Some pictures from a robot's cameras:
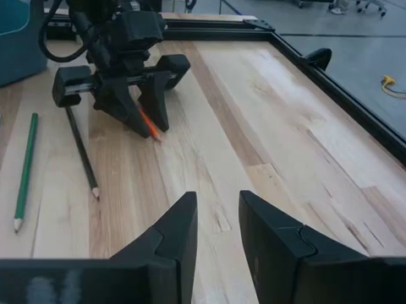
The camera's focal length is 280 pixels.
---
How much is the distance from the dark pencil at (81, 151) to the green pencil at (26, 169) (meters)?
roughly 0.059 metres
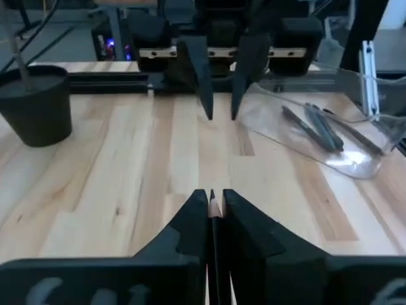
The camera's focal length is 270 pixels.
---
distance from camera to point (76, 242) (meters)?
roughly 0.293 metres
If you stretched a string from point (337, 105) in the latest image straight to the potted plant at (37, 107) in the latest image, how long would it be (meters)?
roughly 0.528 metres
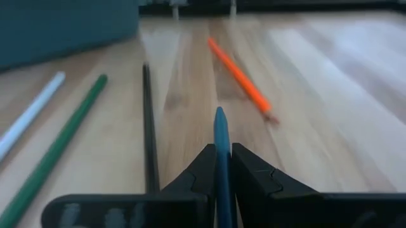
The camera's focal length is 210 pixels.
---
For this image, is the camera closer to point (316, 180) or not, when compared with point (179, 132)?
yep
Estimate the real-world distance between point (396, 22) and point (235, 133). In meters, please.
roughly 0.290 metres
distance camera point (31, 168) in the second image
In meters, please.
roughly 0.384 metres
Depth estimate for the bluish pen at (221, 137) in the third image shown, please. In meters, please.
roughly 0.107 metres
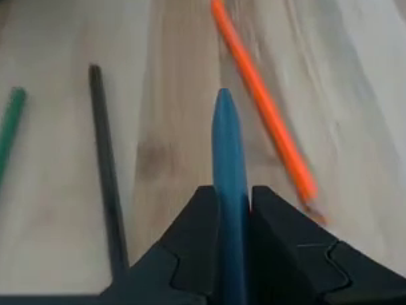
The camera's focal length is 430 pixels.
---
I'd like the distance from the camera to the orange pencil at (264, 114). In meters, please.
roughly 0.231 metres
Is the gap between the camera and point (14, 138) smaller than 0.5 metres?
yep
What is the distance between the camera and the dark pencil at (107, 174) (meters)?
roughly 0.198 metres
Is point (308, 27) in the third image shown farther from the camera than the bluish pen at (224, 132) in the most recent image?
yep
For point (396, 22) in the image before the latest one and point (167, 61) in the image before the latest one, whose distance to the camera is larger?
point (396, 22) in the image before the latest one
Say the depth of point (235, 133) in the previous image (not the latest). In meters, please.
roughly 0.115 metres
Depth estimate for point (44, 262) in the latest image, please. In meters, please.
roughly 0.173 metres
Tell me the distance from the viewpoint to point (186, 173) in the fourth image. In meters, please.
roughly 0.206 metres
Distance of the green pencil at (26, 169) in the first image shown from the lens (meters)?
roughly 0.278 metres
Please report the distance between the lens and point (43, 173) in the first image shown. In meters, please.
roughly 0.283 metres
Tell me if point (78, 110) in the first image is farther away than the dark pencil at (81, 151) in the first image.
yep
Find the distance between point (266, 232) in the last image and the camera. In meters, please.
roughly 0.086 metres
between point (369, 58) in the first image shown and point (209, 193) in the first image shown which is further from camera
point (369, 58) in the first image shown
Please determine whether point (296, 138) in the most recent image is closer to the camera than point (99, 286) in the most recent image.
nope
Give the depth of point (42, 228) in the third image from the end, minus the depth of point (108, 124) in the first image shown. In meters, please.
-0.052 metres
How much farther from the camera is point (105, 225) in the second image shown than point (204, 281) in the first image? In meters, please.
0.083 metres
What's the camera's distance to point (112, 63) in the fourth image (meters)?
roughly 0.250 metres
